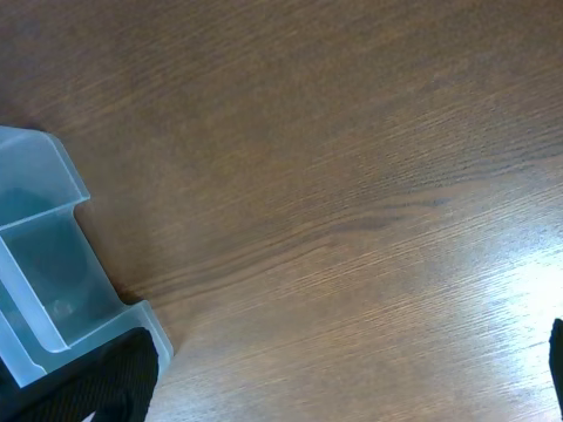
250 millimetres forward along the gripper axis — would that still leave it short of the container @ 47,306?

nope

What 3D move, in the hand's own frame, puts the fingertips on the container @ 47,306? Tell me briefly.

Shift 204 millimetres left, 100 millimetres down and 139 millimetres forward.

